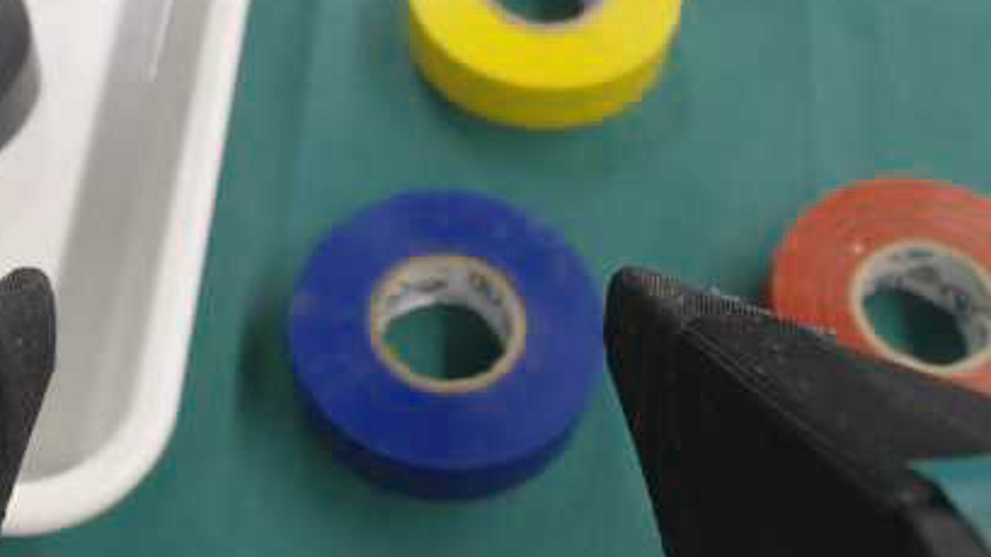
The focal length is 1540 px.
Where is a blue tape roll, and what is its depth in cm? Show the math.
Position in the image: (425, 437)
Edge pixels: (303, 274), (580, 413)
Size in the image = sqrt((580 - 303)^2 + (413 - 274)^2) = 310 px
True size ≈ 7.3 cm
Distance = focal length * true size / size in the image = 1540 * 7.3 / 310 = 36.3 cm
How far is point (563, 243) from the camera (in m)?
0.372
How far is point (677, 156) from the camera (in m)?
0.409
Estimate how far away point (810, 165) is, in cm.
40.8
